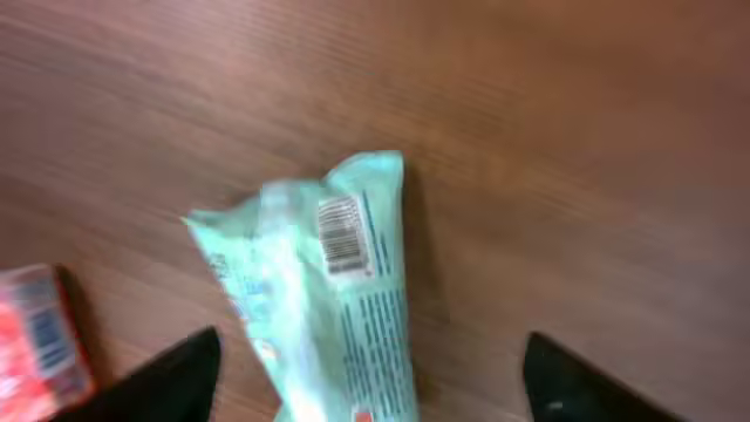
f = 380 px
To get my fingers lined up with the mint packet at column 334, row 306, which way and how far do I move sideways? No need to be exact. Answer: 1 centimetre left
From the fingertips, how far forward (along the gripper axis) is the mint packet at column 334, row 306? No need to be exact. Answer: 2 centimetres
